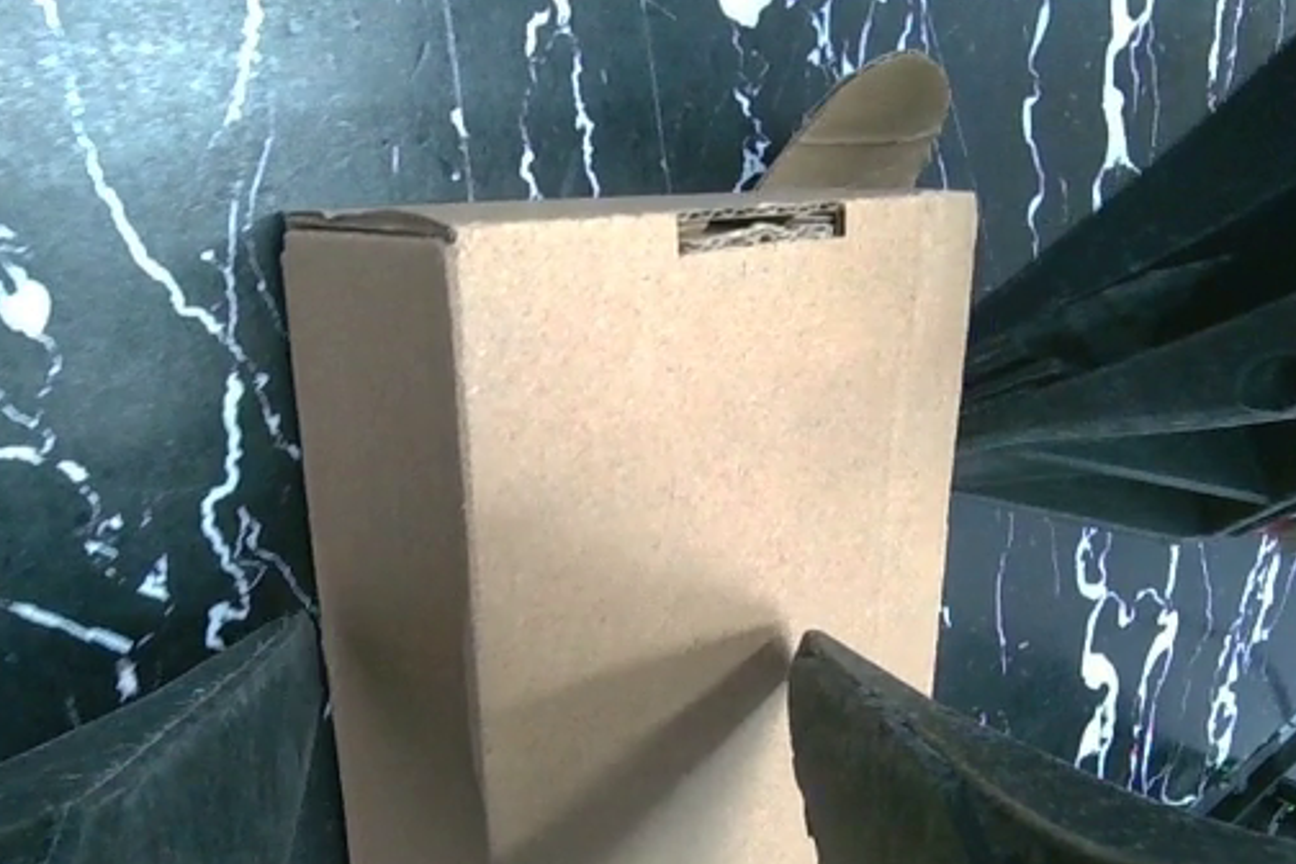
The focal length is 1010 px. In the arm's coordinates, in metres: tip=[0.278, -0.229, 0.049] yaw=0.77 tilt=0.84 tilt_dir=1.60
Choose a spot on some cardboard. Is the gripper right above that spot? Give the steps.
Cardboard: at (626, 441)
Where the gripper would land: (547, 651)
Error right in the picture ≈ -0.003 m
Error up in the picture ≈ 0.035 m
Picture right, in the arm's axes = (cos(yaw), sin(yaw)) = (cos(0.77), sin(0.77)) = (0.718, 0.696)
Picture up, in the arm's axes = (-sin(yaw), cos(yaw)) = (-0.696, 0.718)
Move = error right * picture right + error up * picture up = -0.003 * (0.718, 0.696) + 0.035 * (-0.696, 0.718) = (-0.027, 0.023) m
Goal = tip + move = (0.278, -0.229) + (-0.027, 0.023) = (0.251, -0.206) m
Length of the move = sqrt((-0.027)^2 + 0.023^2) = 0.035 m
Lined up (within 0.02 m)? 0.035 >= 0.02, so no
